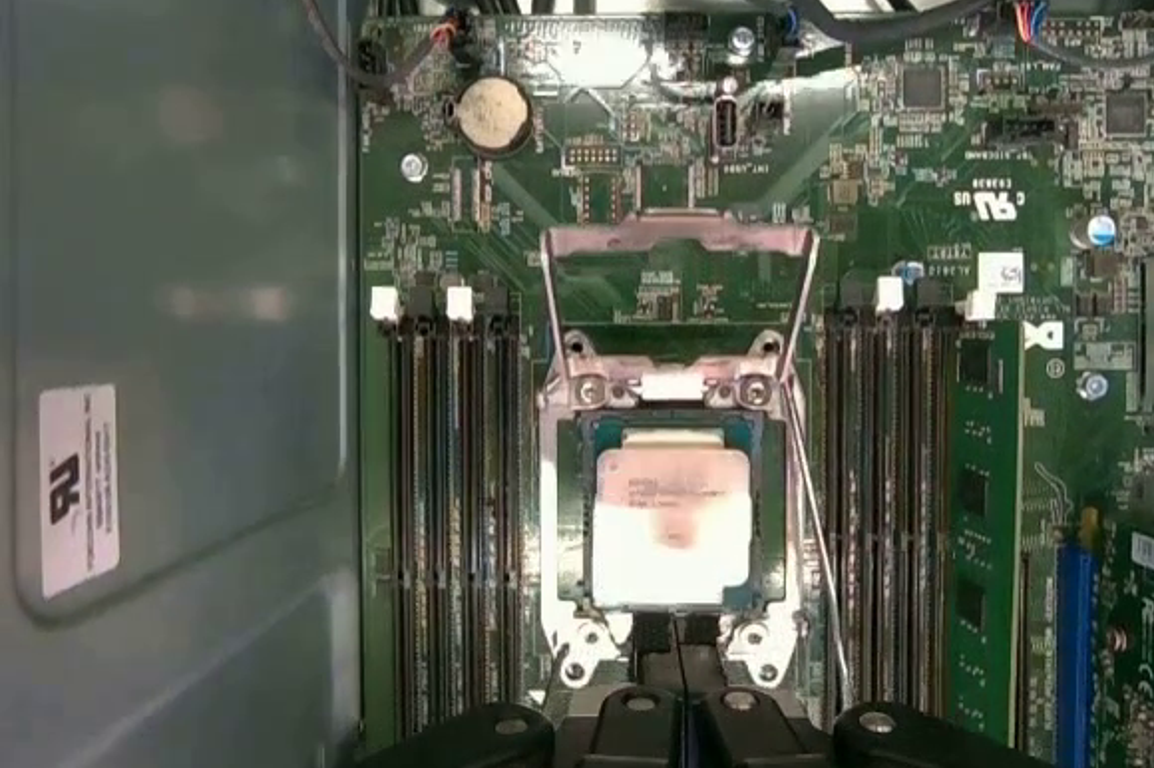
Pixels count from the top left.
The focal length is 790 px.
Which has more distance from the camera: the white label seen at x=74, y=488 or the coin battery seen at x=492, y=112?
I think the coin battery.

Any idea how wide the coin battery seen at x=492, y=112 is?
Best guess: 23 millimeters.

